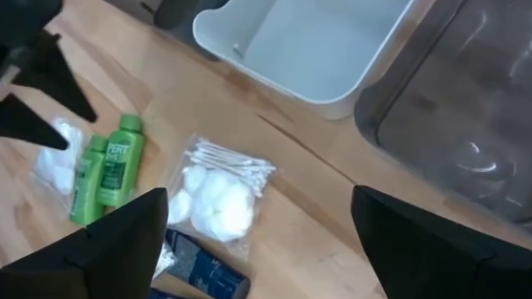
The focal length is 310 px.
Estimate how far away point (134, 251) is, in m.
0.081
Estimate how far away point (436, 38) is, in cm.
24.6
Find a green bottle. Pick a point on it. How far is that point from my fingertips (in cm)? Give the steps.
Where the fingertips would meet: at (268, 205), depth ≈ 10.9 cm
Green bottle: at (125, 147), depth ≈ 32.5 cm
Forward = object depth - fingertip depth = 32.5 - 10.9 = 21.6 cm
Right of the fingertips ≈ -12.8 cm
Down from the fingertips ≈ -2.3 cm
Distance = sqrt(forward^2 + right^2 + down^2) = sqrt(21.6^2 + (-12.8)^2 + (-2.3)^2) = 25.2 cm
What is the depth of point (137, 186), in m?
0.340
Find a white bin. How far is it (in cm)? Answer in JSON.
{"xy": [301, 32], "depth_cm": 29.1}
